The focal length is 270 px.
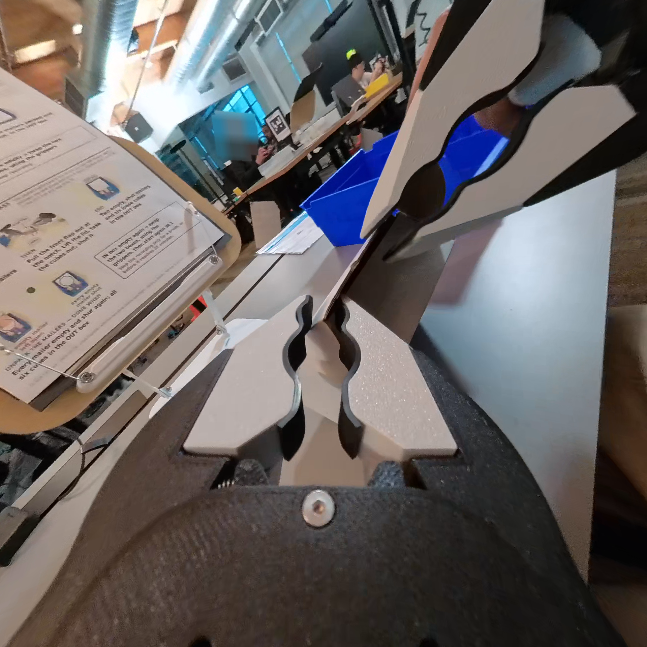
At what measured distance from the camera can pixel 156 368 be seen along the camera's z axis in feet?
2.010

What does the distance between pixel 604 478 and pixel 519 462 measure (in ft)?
0.978

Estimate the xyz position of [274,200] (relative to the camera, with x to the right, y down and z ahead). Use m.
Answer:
(-0.479, -1.199, 2.649)

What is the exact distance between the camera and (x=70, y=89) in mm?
3564

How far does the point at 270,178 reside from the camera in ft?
7.393

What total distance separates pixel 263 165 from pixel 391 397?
113.21 inches

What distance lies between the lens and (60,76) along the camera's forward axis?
401.2cm

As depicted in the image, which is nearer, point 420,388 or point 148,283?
point 420,388

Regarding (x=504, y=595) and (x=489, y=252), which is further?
(x=489, y=252)

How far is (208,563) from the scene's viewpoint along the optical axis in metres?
0.043

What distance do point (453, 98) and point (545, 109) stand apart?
0.034 meters

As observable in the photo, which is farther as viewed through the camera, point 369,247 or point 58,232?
point 58,232

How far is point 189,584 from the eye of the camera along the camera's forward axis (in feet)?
0.136

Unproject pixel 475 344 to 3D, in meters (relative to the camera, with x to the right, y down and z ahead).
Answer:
(0.130, 0.018, 0.231)

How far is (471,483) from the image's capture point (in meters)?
0.058

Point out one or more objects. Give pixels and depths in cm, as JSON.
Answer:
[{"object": "mailer box", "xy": [382, 290], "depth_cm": 16.2}, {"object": "pale grey table", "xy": [507, 314], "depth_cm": 23.4}, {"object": "wooden stand", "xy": [231, 233], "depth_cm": 40.1}]

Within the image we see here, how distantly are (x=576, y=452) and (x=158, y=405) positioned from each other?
1.725ft

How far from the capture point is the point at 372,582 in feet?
0.137
